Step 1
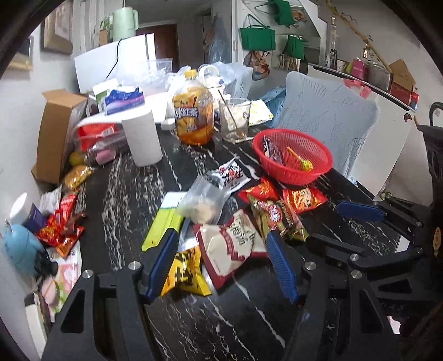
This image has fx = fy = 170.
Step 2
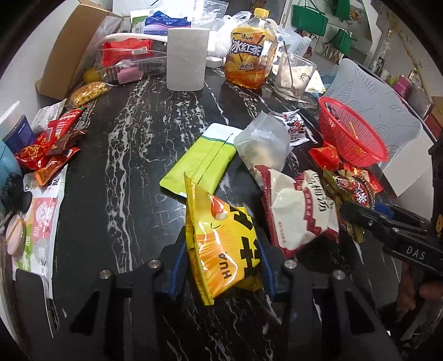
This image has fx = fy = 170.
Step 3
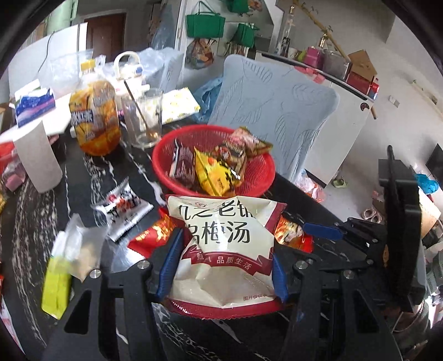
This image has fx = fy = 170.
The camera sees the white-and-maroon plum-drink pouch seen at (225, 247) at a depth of 8.7 cm.
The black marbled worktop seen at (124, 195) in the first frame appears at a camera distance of 31.8 cm.
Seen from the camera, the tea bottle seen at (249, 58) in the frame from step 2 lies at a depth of 27.5 cm.
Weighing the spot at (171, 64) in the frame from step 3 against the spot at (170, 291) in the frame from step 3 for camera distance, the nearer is the spot at (170, 291) in the frame from step 3.
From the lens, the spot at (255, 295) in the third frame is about 8.3 cm away.
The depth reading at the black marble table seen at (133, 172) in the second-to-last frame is 16.7 cm.
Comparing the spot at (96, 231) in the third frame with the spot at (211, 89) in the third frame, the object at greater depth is the spot at (211, 89) in the third frame.
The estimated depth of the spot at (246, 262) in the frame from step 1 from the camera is 21.9 cm.
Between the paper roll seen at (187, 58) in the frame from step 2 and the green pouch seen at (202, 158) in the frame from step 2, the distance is 20.5 cm.
